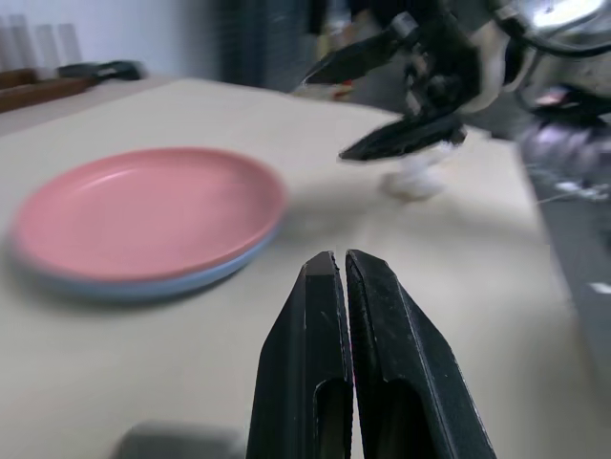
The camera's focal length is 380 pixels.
Question: From this vantage point, how far off is the surface at (592, 388)?
a) 0.14 m
b) 0.22 m
c) 0.09 m
d) 0.33 m
Answer: b

Question: From this vantage point, how far off is the surface at (101, 234)?
a) 0.59 m
b) 0.29 m
c) 1.19 m
Answer: b

Question: From this vantage point, how far off is the light blue plate near (125, 288)?
a) 0.16 m
b) 0.23 m
Answer: b

Question: From this vantage point, how far off is the surface at (94, 199)?
a) 0.20 m
b) 0.12 m
c) 0.55 m
d) 0.33 m
Answer: d

Question: From this vantage point, how far off is the surface at (395, 338)?
a) 0.06 m
b) 0.12 m
Answer: a

